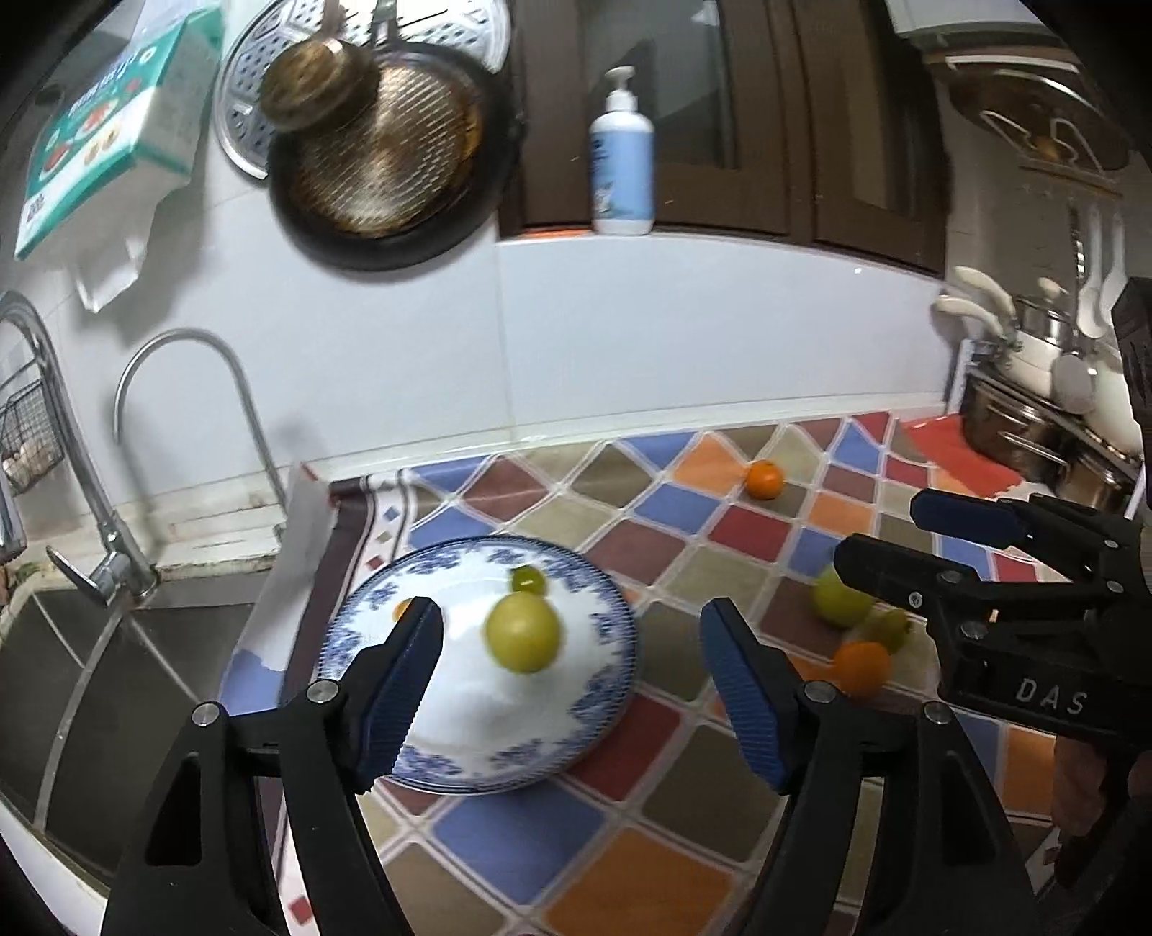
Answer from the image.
To carry something from the small orange seen at x=862, y=667 over to the yellow-green fruit seen at x=522, y=628, which direction in the camera image does the arm travel, right or left? left
With the camera looking straight north, which compass direction, west or east, leads from the small orange seen at x=862, y=667 toward the yellow-green fruit seen at x=522, y=628? west
